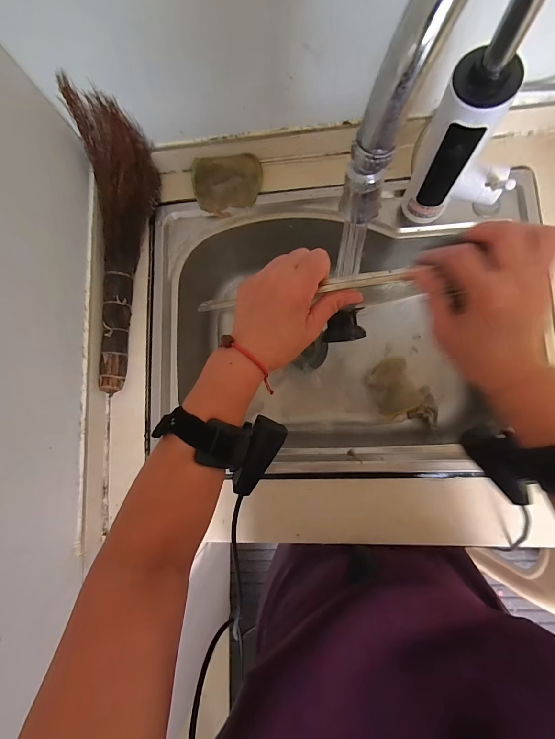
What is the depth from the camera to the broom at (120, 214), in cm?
46.6
